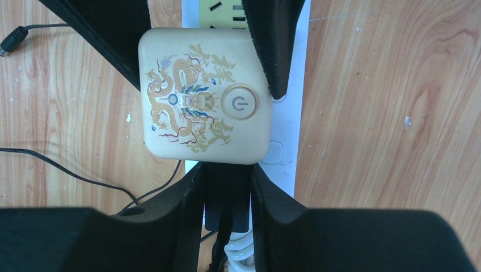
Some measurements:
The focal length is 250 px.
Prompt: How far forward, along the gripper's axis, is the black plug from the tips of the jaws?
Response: 8.6 cm.

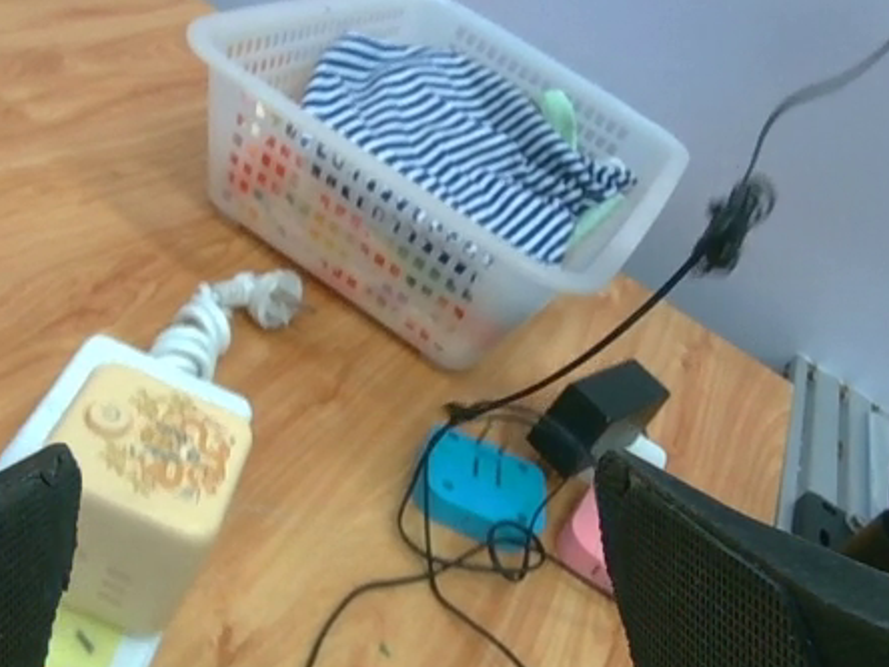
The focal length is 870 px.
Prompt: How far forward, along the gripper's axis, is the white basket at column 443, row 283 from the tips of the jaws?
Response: 24.3 cm.

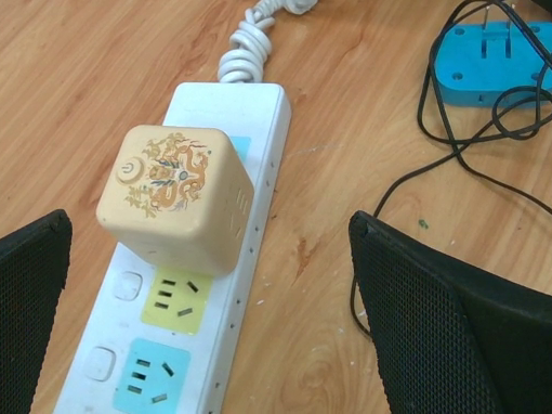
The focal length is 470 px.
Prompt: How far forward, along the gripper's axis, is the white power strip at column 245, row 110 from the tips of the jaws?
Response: 13.2 cm.

